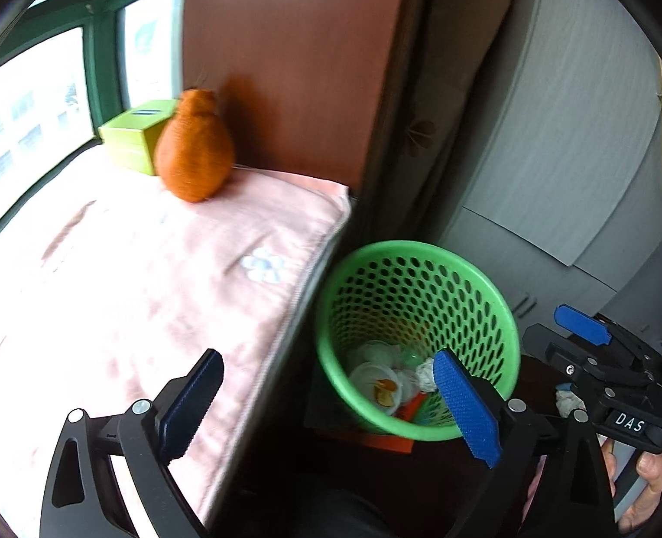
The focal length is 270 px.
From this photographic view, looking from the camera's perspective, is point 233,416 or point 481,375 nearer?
point 233,416

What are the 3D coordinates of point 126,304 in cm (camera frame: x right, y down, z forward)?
(-20.3, 3.4, 20.6)

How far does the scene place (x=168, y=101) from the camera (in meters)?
0.371

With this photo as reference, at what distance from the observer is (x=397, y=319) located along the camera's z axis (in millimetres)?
479

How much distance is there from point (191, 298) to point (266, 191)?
0.172 metres

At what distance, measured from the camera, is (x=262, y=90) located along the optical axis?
0.921 feet

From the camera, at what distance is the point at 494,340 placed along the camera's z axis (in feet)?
1.042

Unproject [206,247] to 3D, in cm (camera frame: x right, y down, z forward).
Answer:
(-13.4, -2.4, 26.5)

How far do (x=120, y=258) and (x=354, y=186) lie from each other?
313 millimetres

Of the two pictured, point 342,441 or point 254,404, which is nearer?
point 254,404

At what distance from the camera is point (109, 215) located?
11.29 inches

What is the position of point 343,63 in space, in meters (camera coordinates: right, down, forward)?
(0.015, -0.230, 0.232)

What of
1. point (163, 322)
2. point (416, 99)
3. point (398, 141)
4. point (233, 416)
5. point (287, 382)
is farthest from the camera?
point (398, 141)

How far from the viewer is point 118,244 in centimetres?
25.4

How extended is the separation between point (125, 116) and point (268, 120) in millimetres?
334

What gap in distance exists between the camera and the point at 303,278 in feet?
0.846

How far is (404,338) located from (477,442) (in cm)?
46.0

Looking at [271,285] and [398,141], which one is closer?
[271,285]

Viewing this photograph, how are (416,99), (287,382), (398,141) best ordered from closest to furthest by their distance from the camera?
(287,382), (416,99), (398,141)

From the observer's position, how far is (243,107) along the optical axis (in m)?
0.305

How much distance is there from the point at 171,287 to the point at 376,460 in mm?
426

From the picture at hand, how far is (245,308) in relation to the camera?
224 mm

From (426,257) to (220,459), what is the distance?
0.365 m
